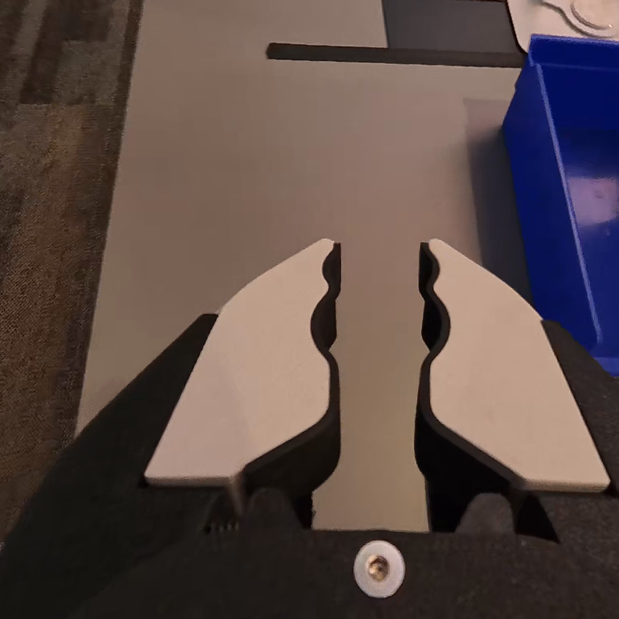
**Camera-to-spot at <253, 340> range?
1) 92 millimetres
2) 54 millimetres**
1

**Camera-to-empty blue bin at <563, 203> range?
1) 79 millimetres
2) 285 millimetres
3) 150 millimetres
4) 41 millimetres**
2

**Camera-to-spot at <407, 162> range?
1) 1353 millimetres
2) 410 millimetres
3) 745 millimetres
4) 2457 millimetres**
2

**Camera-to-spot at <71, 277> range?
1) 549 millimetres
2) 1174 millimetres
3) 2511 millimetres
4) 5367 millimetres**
2

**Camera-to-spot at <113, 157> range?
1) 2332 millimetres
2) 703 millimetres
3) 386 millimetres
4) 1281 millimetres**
4

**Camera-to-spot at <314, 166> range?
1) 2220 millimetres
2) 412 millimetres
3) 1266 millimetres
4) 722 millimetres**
2

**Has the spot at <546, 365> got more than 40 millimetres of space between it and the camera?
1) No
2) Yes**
2

